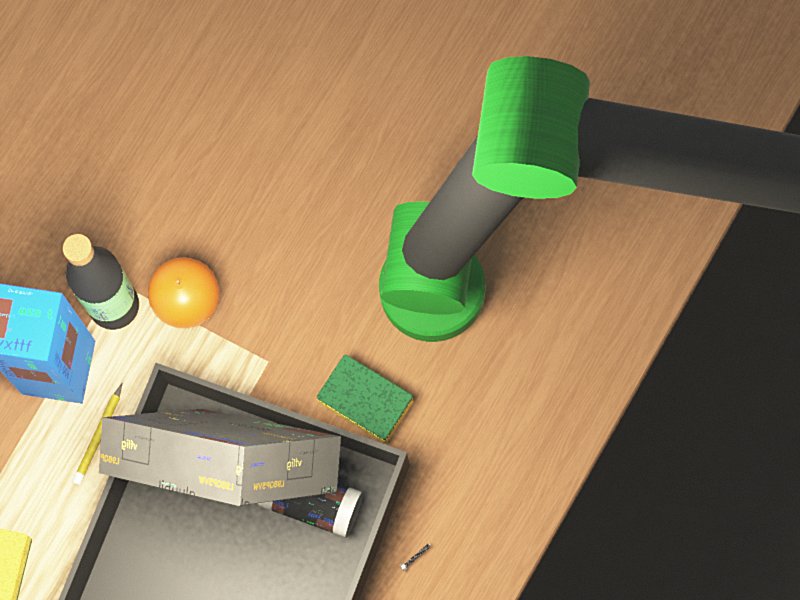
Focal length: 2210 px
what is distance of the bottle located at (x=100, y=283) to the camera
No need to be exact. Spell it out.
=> Eight feet.
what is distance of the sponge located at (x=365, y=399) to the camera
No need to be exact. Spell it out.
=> Eight feet.
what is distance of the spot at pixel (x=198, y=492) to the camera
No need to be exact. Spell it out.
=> Eight feet.
